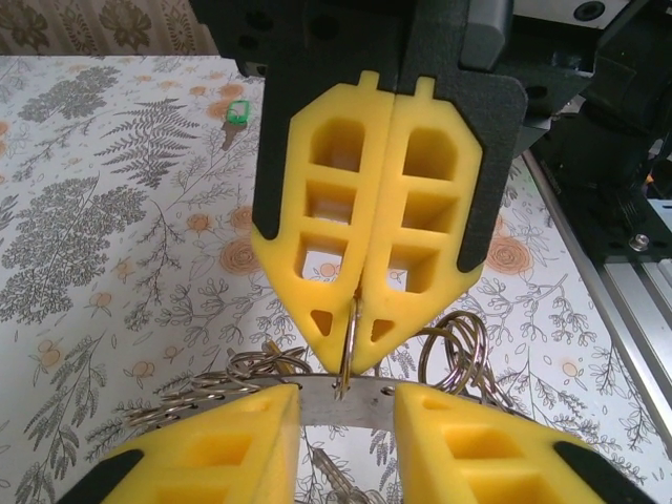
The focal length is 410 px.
Q: How far do you reckon the spot at pixel (x=130, y=230) is from the spot at pixel (x=422, y=265) in mm?
A: 307 millimetres
Q: Please tell me the depth of the spot at pixel (x=277, y=206) as seen from the camera. Measure in mm.
A: 86 millimetres
Q: The spot at pixel (x=126, y=486) is how far from the camera in mm?
A: 56 millimetres
Q: What distance is there between the spot at pixel (x=341, y=290) and the spot at pixel (x=126, y=486) in mm?
A: 51 millimetres
Q: In terms of distance to the camera, which is greater: the spot at pixel (x=130, y=230) or the spot at pixel (x=634, y=411)?
A: The spot at pixel (x=130, y=230)
Q: How far away from the viewer does the spot at pixel (x=422, y=265) sit in mm?
A: 94 millimetres
Q: The spot at pixel (x=341, y=290) is how far from the camera in mm?
A: 89 millimetres
Q: What distance separates the spot at pixel (x=187, y=25) from the spot at pixel (x=634, y=411) in mm?
A: 648 millimetres
